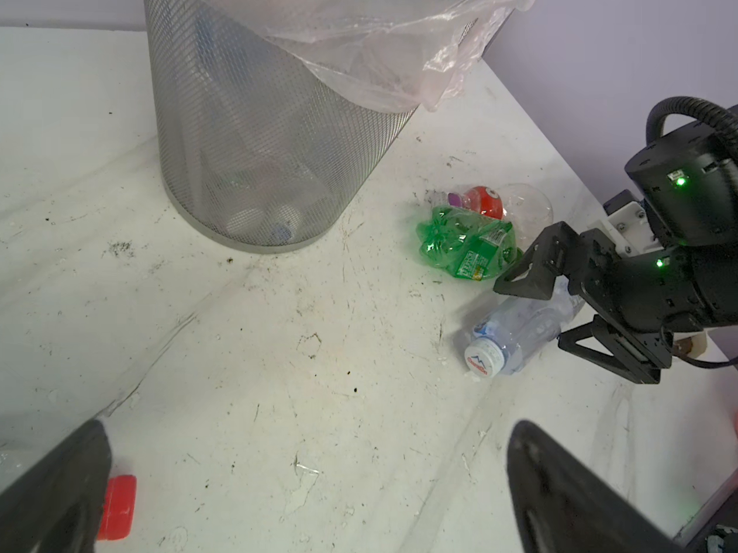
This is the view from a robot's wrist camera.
| the crushed green bottle at pixel 469,246 lateral position vs fingertips (m; count right as positive) | +0.18 |
| side offset from the fingertips to the bin at pixel 247,151 (m; count right as positive) | -0.05 |
| remaining end effector advance to the crushed green bottle at pixel 469,246 (m) | 0.32 |
| gripper advance needed to reach the bin at pixel 247,151 (m) | 0.22 |
